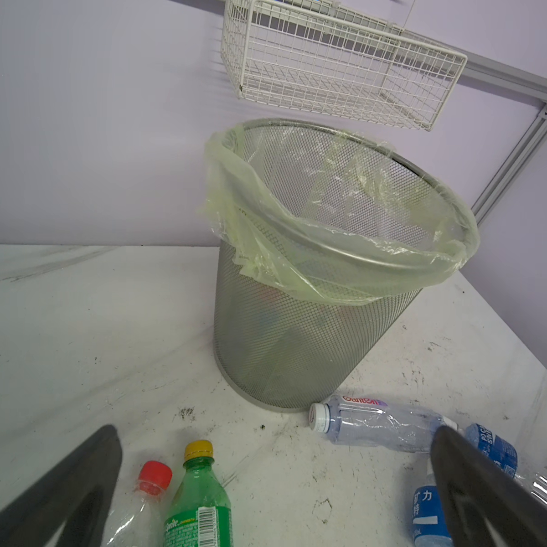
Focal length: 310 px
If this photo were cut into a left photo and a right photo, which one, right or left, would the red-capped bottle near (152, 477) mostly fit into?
Left
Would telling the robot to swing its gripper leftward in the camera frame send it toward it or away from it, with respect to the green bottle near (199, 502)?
Toward it
